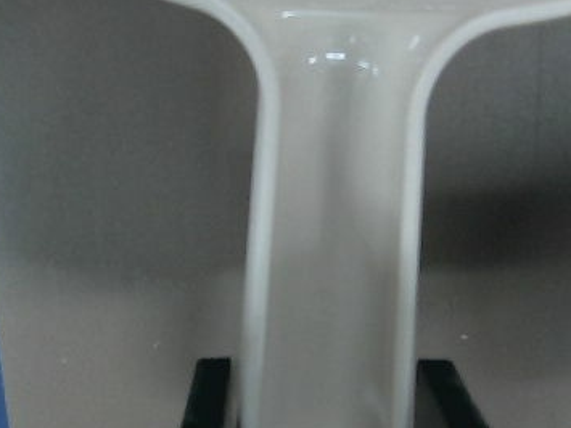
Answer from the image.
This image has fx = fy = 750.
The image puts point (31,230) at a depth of 0.210m.
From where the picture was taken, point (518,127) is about 0.203m away.
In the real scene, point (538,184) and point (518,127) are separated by 0.017m, point to point.
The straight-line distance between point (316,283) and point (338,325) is 0.010m.
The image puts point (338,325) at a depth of 0.165m.
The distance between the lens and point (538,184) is 0.207m.
